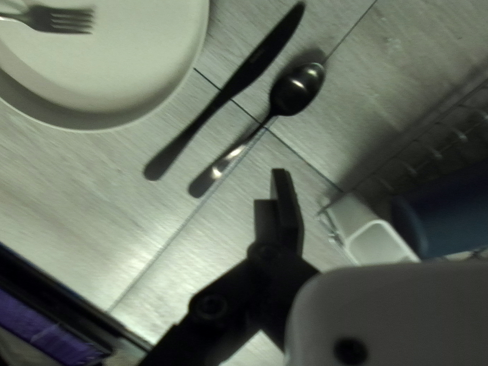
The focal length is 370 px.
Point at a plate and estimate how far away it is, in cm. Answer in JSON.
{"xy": [85, 81], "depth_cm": 38.0}
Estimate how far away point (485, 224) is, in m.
0.312
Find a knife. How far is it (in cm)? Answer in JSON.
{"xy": [264, 54], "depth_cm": 36.8}
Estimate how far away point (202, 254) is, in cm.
43.8
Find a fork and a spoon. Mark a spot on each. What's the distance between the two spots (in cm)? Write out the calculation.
Fork: at (47, 19), depth ~ 36.3 cm
Spoon: at (296, 88), depth ~ 36.3 cm
Gap across the image ~ 25.6 cm
Depth gap = 36.3 - 36.3 = 0.0 cm
Straight-line distance = sqrt(gap across the image**2 + depth gap**2) = sqrt(25.6**2 + 0.0**2) = 25.6 cm
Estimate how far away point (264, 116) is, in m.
0.388
